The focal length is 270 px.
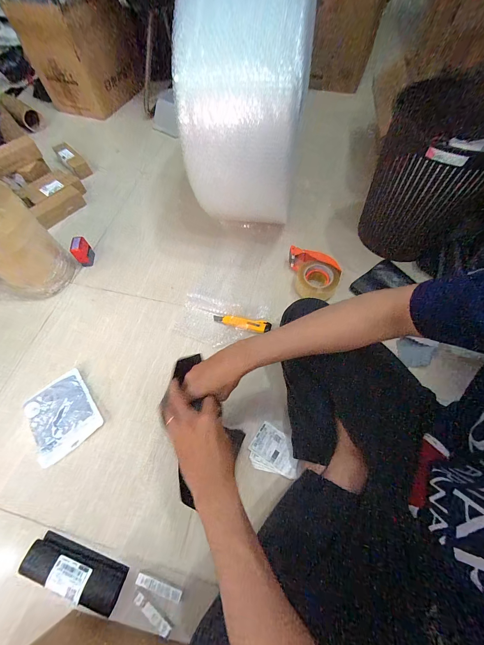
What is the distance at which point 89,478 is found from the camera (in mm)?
627

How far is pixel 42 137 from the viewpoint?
1.347 meters

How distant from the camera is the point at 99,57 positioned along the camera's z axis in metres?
1.181

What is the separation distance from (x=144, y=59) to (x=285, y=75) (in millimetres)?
1048

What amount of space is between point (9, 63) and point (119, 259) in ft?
5.543

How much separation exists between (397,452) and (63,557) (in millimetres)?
689

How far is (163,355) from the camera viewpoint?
75.9 centimetres

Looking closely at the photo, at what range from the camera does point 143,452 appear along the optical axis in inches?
25.77

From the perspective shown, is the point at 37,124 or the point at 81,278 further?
the point at 37,124

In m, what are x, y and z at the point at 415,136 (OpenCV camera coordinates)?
(0.455, -0.487, 0.706)

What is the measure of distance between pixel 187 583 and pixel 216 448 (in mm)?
369

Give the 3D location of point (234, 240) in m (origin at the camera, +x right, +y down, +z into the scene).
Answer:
(-0.026, -0.294, 0.966)

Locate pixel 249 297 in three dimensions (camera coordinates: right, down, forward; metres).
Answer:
(0.023, -0.080, 0.854)

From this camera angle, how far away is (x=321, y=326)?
0.432 m

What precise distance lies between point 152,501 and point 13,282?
72.9 centimetres

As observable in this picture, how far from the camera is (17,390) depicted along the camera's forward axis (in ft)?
2.468

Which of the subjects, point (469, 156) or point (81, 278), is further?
point (81, 278)

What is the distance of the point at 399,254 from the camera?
2.842 feet

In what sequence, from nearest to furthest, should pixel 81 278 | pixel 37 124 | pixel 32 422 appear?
pixel 32 422 → pixel 81 278 → pixel 37 124

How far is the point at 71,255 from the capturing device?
88.6cm

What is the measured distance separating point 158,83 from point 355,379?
1480mm

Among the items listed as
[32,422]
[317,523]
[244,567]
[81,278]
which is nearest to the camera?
[244,567]

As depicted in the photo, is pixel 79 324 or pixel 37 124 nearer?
pixel 79 324
